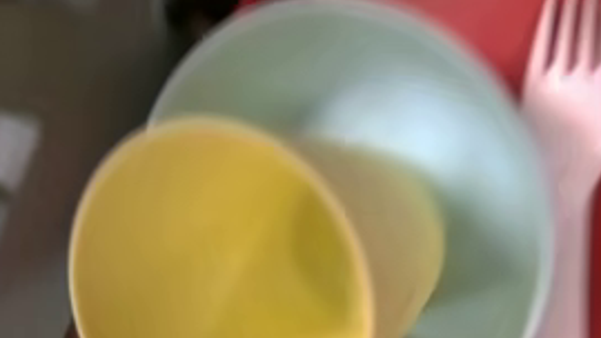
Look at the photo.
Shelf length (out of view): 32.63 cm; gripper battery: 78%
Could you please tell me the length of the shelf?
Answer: 32.63 cm
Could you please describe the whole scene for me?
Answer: A yellow cup is tilted over a pale green, round bowl, with its open end facing the camera. A pale pink fork lies on the right, and a red surface shows behind it. The left side is dark and greyish, and the whole picture is quite blurry.
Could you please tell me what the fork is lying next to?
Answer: A pale green bowl
How far apart, point to point, are the mint bowl @ (468, 239) and the yellow cup @ (223, 285)? Report lengths in cm. Digits only.
Answer: 7.4
Estimate the camera's range to the surface at (170, 230). Report lengths in cm. Digits only.
Answer: 18.6
If you stretched a string from the surface at (170, 230) straight to the surface at (274, 41), how long would it be? Report lengths in cm. Digits only.
Answer: 6.7
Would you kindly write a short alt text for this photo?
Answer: A blurry close-up of a yellow cup over a pale green bowl, with a pink fork to the right.
